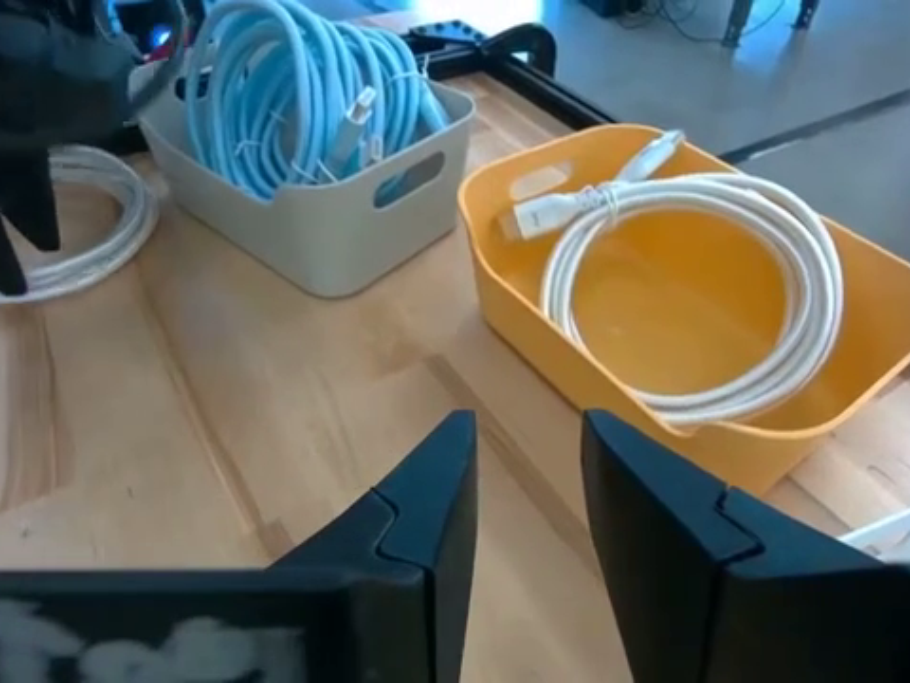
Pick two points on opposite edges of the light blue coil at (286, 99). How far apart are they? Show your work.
True span ≈ 16.1 cm
Edges: (186, 99), (436, 99)
Span in pixels = 436 - 186 = 250 px
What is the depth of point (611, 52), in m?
2.823
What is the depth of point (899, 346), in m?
0.267
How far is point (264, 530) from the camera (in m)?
0.260
